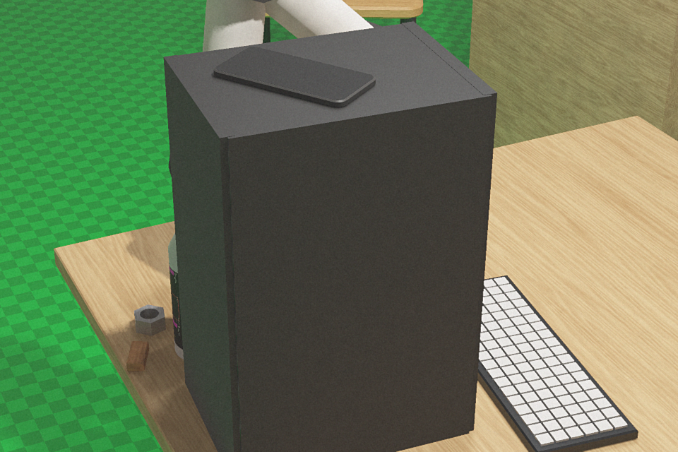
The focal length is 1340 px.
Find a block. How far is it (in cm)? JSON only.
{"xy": [138, 356], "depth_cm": 167.3}
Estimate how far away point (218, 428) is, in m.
1.51
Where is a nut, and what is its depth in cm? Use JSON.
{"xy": [150, 320], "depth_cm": 173.1}
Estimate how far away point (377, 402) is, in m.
1.49
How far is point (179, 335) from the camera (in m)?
1.68
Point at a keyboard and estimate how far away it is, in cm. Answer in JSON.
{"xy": [542, 378], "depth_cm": 163.3}
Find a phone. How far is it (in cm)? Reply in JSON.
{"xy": [295, 76], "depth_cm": 136.7}
